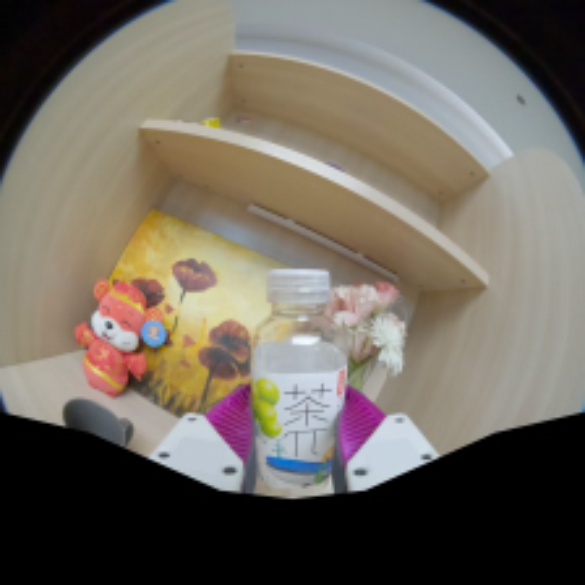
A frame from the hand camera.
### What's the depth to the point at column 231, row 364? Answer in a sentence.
That's 42.6 cm.

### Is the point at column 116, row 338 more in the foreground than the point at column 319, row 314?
no

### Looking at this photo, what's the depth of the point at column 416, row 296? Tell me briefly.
56.5 cm from the camera.

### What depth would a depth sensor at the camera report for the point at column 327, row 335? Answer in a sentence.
It's about 11.6 cm away.

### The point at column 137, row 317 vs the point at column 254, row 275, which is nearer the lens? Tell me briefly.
Looks like the point at column 137, row 317.

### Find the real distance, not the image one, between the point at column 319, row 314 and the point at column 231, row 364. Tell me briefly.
35.7 cm or so.

